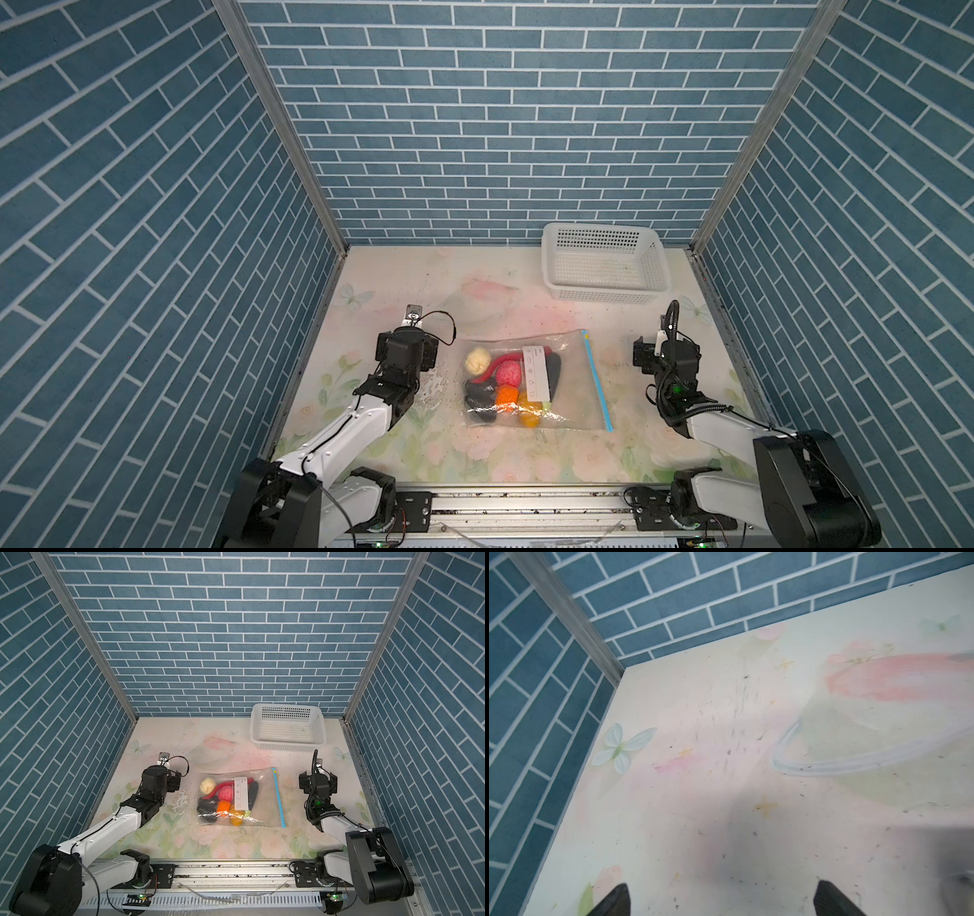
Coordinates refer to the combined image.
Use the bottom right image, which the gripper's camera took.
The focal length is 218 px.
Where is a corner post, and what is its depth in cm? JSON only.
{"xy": [566, 610], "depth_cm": 41.0}
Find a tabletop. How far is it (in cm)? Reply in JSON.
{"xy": [721, 822], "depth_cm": 23.9}
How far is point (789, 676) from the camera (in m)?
0.320
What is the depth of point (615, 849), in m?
0.266
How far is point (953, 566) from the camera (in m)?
0.349
